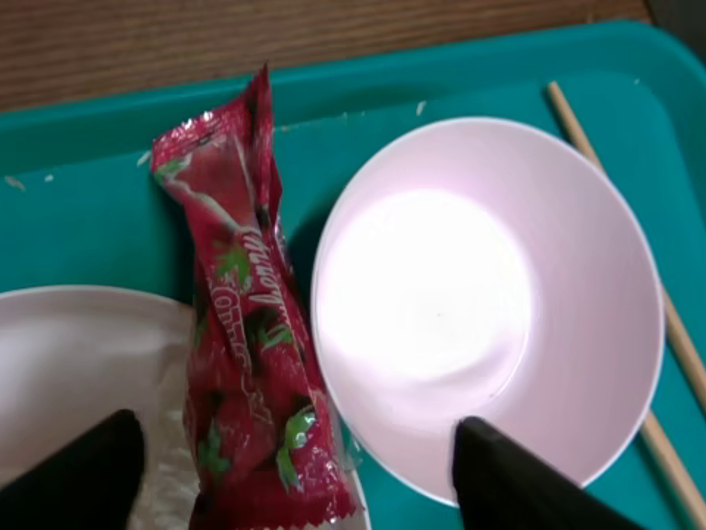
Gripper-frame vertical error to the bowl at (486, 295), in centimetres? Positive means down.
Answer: 2.4
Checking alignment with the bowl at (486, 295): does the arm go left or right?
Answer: right
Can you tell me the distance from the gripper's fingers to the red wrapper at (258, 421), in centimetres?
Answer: 1.0
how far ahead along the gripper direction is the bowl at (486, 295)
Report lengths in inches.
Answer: 3.9
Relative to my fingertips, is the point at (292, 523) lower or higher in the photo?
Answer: lower
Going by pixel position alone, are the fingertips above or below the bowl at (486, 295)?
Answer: below
